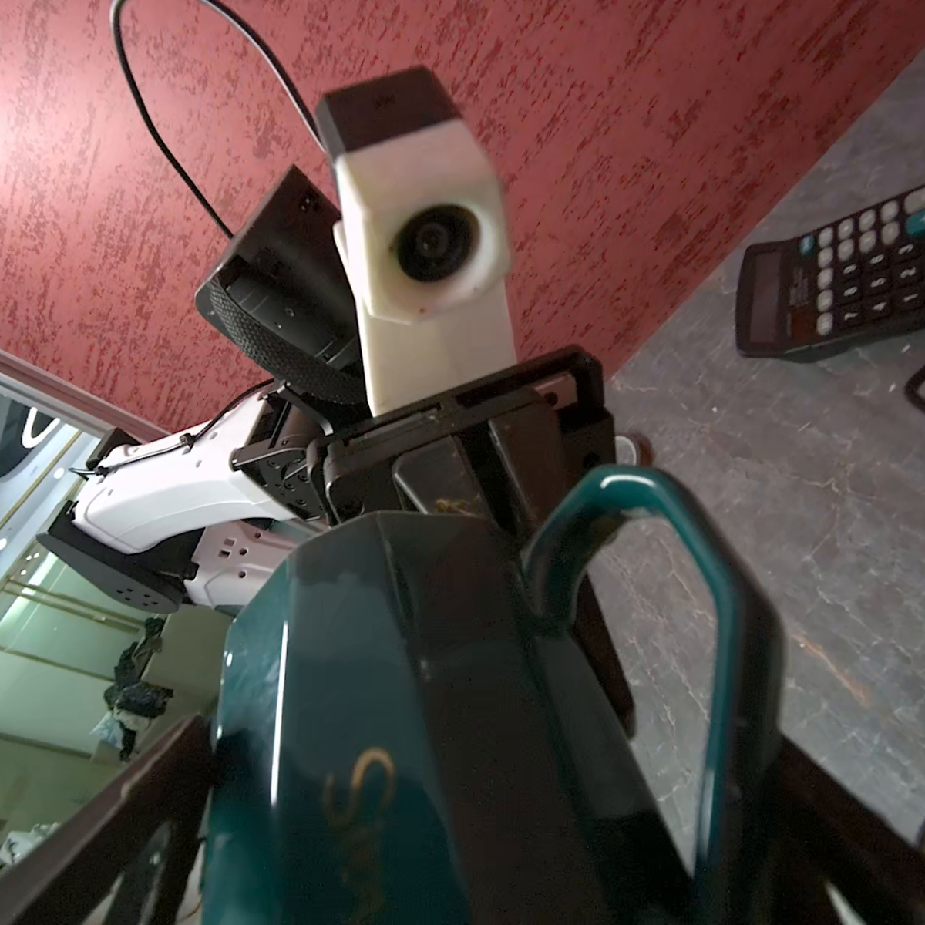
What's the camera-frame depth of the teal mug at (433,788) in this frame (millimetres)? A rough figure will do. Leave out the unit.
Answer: 73
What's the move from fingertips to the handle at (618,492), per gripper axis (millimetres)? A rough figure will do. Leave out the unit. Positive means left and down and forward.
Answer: -31, -37, +22
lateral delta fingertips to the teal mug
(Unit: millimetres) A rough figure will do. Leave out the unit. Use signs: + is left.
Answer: +3
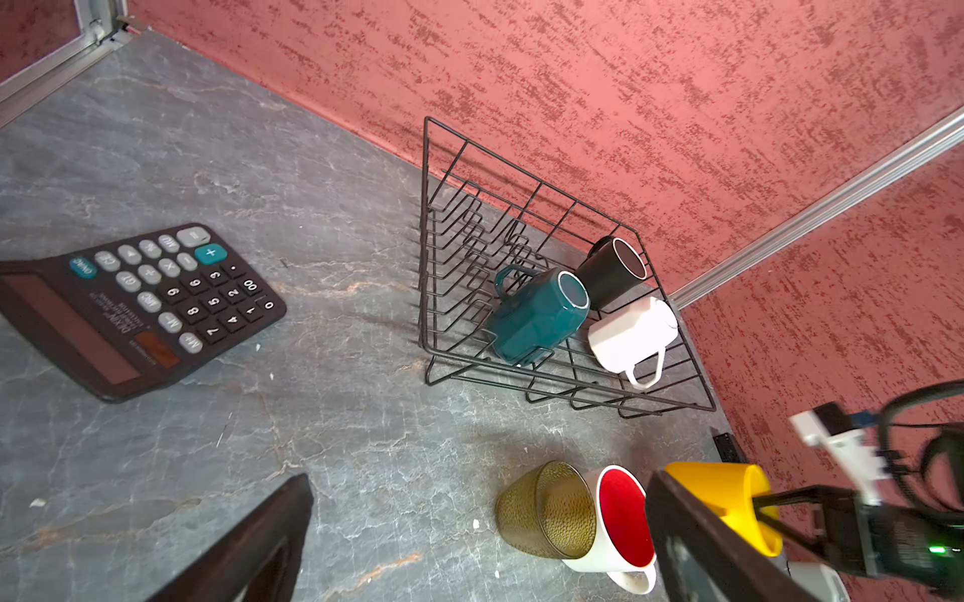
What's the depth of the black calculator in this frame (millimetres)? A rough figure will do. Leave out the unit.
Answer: 255
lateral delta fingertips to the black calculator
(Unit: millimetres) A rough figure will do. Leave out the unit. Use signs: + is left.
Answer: +256
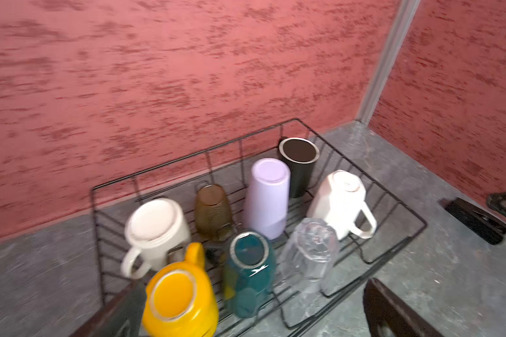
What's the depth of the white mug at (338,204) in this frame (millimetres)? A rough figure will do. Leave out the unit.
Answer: 370
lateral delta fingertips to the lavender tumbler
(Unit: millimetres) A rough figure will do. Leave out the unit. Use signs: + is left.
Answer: -26
